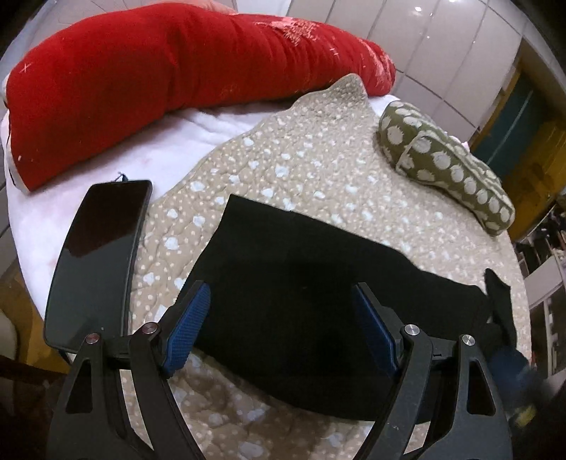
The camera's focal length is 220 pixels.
The olive dotted cushion @ (x=449, y=163) or the black phone @ (x=99, y=258), which one's closer?
The black phone.
What's the camera depth reading for the long red pillow @ (x=159, y=74), in inches?
About 6 inches.
quick q: pixel (x=283, y=79) under 6 inches from the cam? Reply YES or NO.
NO.
